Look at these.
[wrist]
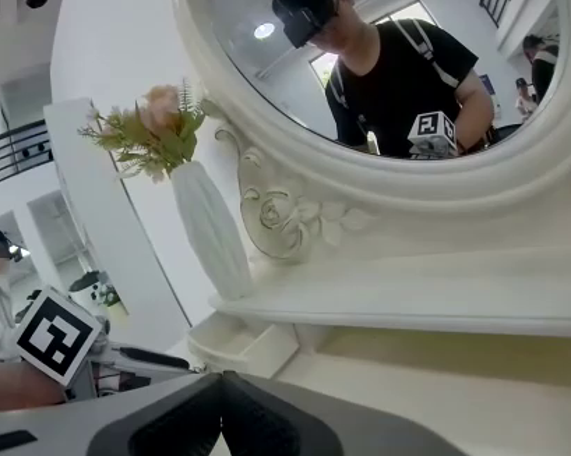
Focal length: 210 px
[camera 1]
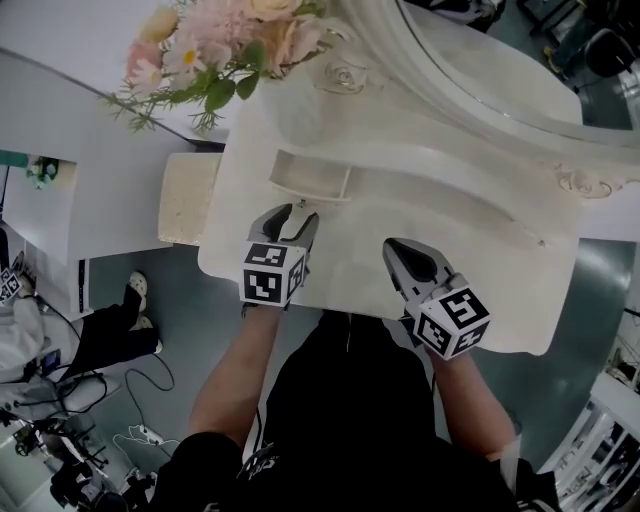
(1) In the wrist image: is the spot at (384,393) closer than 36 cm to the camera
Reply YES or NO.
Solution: YES
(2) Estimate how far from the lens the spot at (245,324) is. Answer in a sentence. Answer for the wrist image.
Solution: Relative to the camera, the spot at (245,324) sits at a depth of 32.5 cm.
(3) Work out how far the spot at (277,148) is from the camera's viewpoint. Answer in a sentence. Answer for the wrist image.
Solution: The picture puts the spot at (277,148) at a depth of 28.9 cm.
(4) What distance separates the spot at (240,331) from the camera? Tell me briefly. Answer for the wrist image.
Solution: The depth of the spot at (240,331) is 32.2 cm.
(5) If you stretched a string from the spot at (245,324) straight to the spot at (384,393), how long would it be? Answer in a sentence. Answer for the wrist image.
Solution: The vector from the spot at (245,324) to the spot at (384,393) has a length of 23.1 cm.
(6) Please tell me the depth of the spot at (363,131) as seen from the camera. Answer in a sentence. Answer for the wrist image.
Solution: The distance from the camera to the spot at (363,131) is 26.5 cm.
